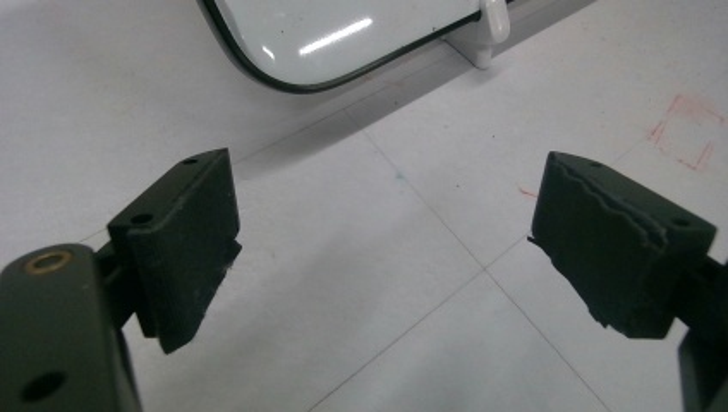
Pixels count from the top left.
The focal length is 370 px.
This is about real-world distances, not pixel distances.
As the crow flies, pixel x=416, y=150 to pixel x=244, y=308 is 94 mm.
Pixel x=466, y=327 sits 129 mm from the camera.
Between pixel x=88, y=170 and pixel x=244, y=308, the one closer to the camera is pixel x=244, y=308.
